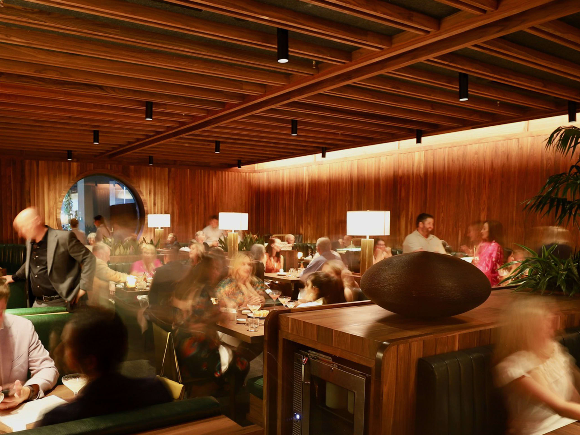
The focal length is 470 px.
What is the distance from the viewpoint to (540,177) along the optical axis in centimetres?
824

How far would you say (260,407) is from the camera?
3104 mm

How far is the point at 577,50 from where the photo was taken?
4389mm

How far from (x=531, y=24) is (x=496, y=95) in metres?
2.39

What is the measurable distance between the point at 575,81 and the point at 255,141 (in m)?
5.12

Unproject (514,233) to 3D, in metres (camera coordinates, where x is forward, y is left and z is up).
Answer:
(8.53, -3.75, -0.29)

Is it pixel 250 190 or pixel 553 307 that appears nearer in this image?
pixel 553 307

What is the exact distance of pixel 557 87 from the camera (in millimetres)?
5740

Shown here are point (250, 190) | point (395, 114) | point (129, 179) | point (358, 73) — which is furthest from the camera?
point (250, 190)

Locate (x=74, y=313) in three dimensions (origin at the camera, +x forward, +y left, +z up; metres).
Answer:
(2.74, 1.35, -0.60)

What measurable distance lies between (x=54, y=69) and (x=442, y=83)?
4.04 metres

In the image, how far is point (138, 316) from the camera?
4750 millimetres

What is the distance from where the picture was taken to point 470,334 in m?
2.64

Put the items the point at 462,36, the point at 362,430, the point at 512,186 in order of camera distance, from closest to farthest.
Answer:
the point at 362,430, the point at 462,36, the point at 512,186

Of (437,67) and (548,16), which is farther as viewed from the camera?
(437,67)

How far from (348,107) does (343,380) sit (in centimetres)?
437

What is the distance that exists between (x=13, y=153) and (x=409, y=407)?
34.7ft

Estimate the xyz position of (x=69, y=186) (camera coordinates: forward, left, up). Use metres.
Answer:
(11.08, 5.55, 0.78)

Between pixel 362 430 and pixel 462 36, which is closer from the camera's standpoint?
pixel 362 430

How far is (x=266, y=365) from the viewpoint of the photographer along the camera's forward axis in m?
2.84

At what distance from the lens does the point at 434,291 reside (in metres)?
2.52

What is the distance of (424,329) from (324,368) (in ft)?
1.85

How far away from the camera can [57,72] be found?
4421 mm
